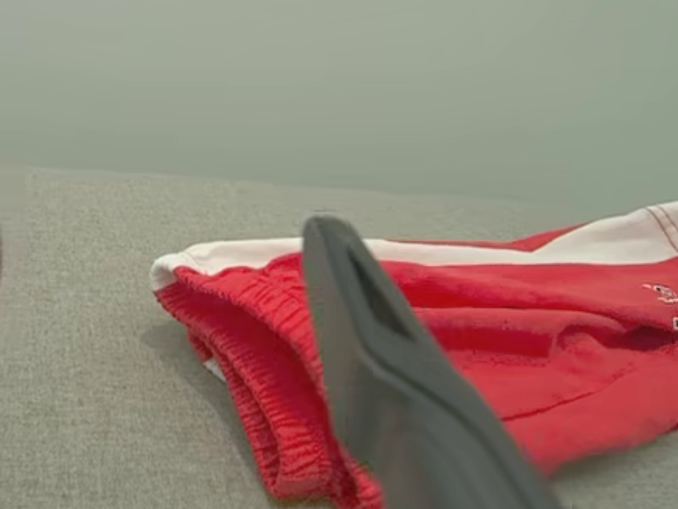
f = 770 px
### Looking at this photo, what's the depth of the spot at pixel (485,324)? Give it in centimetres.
28.0 cm

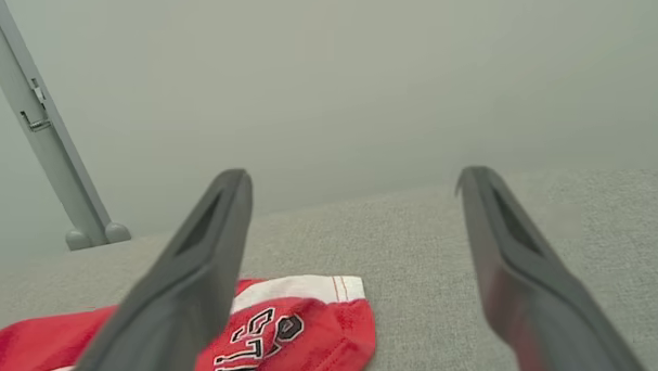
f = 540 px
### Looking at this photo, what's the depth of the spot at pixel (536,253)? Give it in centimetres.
8.4 cm

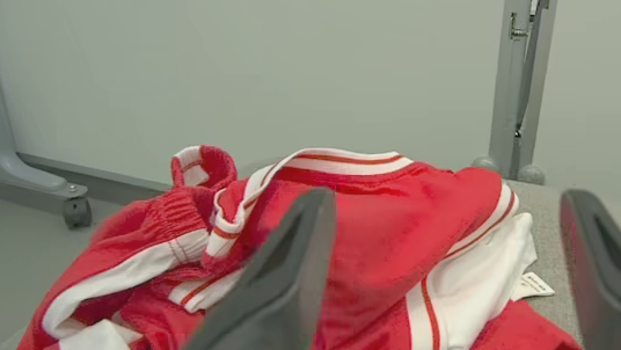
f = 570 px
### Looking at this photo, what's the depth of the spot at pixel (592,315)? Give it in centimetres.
7.8 cm

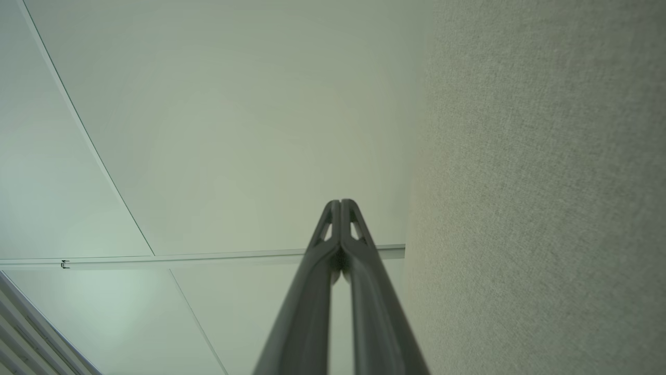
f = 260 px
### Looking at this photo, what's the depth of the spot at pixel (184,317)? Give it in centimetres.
103.9 cm

